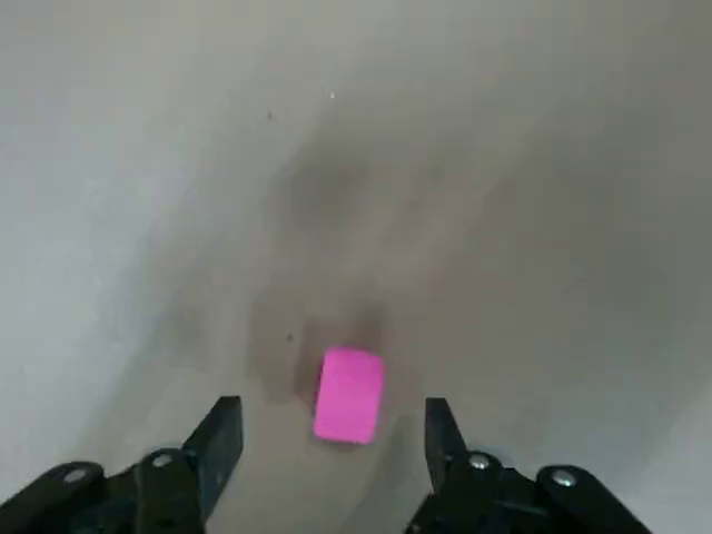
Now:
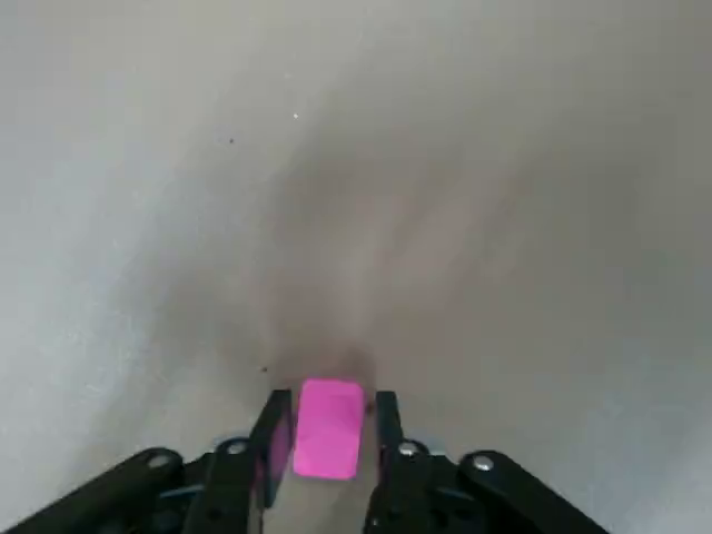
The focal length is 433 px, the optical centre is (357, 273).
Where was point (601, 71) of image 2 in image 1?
[622, 70]
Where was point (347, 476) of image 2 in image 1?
[367, 441]
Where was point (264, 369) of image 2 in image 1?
[289, 338]
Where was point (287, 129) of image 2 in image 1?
[324, 108]
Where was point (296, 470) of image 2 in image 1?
[317, 433]
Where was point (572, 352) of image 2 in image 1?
[579, 333]
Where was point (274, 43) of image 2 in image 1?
[316, 25]
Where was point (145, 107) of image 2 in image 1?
[188, 79]
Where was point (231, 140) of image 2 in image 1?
[270, 116]
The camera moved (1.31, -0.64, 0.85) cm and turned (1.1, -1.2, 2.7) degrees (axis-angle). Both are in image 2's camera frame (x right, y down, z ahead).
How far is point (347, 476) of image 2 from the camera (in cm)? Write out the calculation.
Match in image 1: (367, 441)
Lens distortion: small
Without the rotation = (367, 441) rotated by (-1.1, 1.2, -2.7) degrees = (384, 450)
Disparity in x = 384 - 347 = 37 px
Pixels from centre = 384 - 357 = 27 px
Depth = (focal length × move right - pixels from centre × move ahead) / disparity = (433 × 1.31 - 27 × 0.85) / 37 = (567.23 - 22.95) / 37 = 544.28 / 37 = 14.7 cm
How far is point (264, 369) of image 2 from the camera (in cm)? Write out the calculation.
Match in image 1: (289, 338)
Lens distortion: small
Without the rotation = (289, 338) rotated by (-1.1, 1.2, -2.7) degrees = (301, 349)
Disparity in x = 301 - 264 = 37 px
Pixels from centre = 301 - 357 = -56 px
Depth = (focal length × move right - pixels from centre × move ahead) / disparity = (433 × 1.31 - (-56) × 0.85) / 37 = (567.23 - (-47.6)) / 37 = 614.83 / 37 = 16.6 cm
